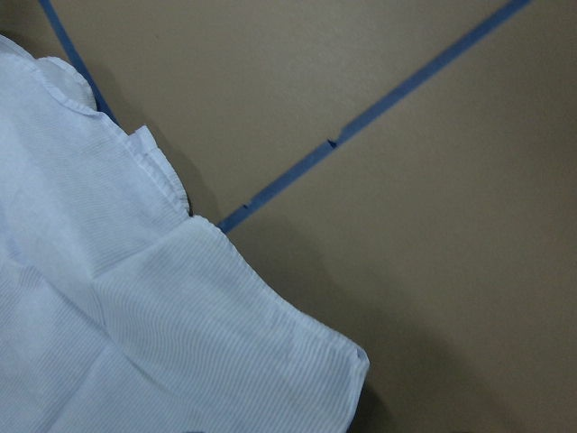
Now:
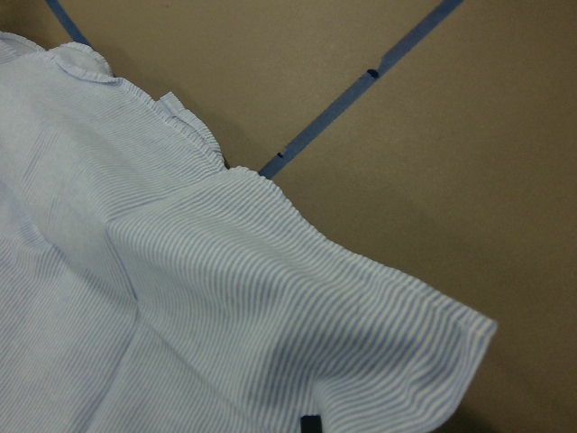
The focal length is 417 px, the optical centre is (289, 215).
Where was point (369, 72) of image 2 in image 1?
[328, 141]
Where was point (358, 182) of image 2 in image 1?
[307, 243]
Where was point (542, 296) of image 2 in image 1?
[435, 364]
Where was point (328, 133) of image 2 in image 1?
[288, 194]
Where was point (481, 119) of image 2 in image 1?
[415, 203]
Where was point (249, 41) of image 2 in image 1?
[229, 89]
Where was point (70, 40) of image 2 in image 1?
[59, 53]
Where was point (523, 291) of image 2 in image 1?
[422, 358]
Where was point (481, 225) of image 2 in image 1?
[399, 298]
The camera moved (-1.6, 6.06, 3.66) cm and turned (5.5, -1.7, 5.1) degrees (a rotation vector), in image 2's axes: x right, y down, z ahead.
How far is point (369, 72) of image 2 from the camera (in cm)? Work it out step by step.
In image 1: (328, 141)
Lens distortion: small
Corrected for the turn = (328, 141) rotated by (-5.5, 1.7, -5.1) degrees = (335, 178)
Parallax in y = 178 - 72 = 106 px
Pixels from centre = 178 - 215 = -37 px
Depth = (focal length · move down - pixels from centre · move ahead) / parallax = (417 · 6.06 - (-37) · 3.66) / 106 = (2527.02 - (-135.42)) / 106 = 2662.44 / 106 = 25.1 cm
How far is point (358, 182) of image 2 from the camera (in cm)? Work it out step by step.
In image 1: (307, 243)
Lens distortion: small
Corrected for the turn = (307, 243) rotated by (-5.5, 1.7, -5.1) degrees = (324, 281)
Parallax in y = 281 - 182 = 99 px
Pixels from centre = 281 - 215 = 66 px
Depth = (focal length · move down - pixels from centre · move ahead) / parallax = (417 · 6.06 - 66 · 3.66) / 99 = (2527.02 - 241.56) / 99 = 2285.46 / 99 = 23.1 cm
